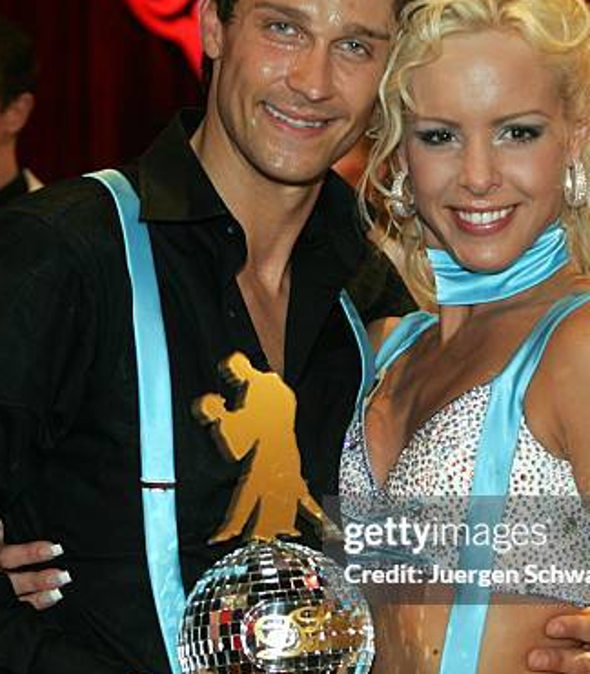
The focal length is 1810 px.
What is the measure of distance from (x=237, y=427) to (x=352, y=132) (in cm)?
39

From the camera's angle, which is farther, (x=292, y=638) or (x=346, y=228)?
(x=346, y=228)

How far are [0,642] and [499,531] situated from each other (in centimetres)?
54

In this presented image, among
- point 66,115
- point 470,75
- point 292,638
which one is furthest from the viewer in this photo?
point 66,115

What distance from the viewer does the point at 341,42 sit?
2.14 meters

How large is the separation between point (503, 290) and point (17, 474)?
603mm

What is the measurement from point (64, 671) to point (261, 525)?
11.7 inches

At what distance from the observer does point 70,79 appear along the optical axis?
7621 mm

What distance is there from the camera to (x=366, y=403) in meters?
2.20

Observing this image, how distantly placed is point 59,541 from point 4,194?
2.21 metres

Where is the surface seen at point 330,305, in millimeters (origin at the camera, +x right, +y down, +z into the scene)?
(43, -39, 2212)

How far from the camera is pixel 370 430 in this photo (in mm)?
2167

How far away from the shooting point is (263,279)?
7.24 feet

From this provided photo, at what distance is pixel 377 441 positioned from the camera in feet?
7.04

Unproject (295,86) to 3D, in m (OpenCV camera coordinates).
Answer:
(0.00, -0.29, 2.11)

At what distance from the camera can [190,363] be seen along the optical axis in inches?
79.9

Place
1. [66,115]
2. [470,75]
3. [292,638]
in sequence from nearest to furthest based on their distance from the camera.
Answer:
[292,638] → [470,75] → [66,115]

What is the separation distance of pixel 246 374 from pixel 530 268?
35cm

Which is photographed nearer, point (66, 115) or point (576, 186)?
point (576, 186)

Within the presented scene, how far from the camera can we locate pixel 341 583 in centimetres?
177

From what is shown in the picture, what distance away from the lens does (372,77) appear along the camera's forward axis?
7.01 feet

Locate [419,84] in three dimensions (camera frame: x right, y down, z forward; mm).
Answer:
(143, -290, 2083)

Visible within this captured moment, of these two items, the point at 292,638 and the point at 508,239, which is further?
the point at 508,239
